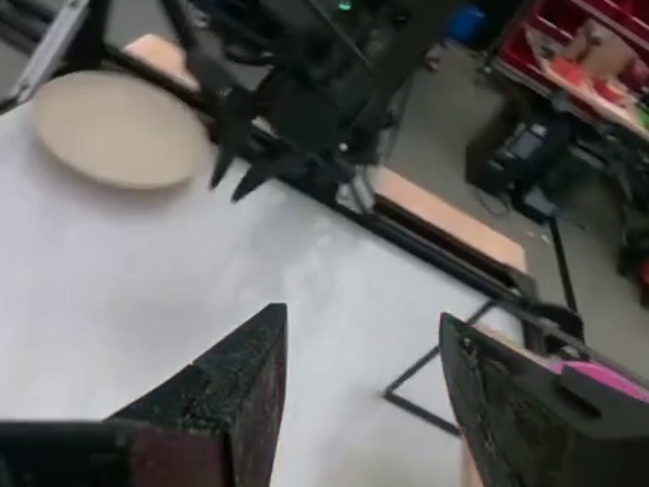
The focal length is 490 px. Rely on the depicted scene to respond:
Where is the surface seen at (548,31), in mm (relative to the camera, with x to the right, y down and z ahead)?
(1475, -1403, 3247)

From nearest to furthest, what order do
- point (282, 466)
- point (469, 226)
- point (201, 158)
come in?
point (282, 466) < point (201, 158) < point (469, 226)

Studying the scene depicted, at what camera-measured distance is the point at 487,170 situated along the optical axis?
261.1 cm

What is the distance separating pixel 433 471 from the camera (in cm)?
48.0

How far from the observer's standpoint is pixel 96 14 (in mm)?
584

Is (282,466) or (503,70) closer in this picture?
(282,466)

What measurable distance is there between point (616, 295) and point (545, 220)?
51.5 cm

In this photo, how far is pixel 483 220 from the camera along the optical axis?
2.47 metres

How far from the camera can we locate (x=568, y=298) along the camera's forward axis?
2342mm

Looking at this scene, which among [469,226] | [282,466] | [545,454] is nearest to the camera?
[545,454]

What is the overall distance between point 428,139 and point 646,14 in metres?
1.74

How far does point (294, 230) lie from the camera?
2.005 ft

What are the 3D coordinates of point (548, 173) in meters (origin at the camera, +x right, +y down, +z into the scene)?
(1.172, -0.370, 2.599)

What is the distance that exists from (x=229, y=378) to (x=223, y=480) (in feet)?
0.05

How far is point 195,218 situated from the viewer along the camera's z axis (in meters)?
0.55

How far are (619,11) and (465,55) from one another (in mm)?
1007

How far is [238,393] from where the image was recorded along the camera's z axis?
6.6cm

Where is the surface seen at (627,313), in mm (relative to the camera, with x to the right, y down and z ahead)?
(1493, 347, 2462)

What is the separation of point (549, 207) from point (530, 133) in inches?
17.79

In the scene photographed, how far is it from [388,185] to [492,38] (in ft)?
10.29

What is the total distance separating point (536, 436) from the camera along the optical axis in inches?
2.70

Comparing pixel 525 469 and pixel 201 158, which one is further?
pixel 201 158

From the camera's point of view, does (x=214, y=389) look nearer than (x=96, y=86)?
Yes
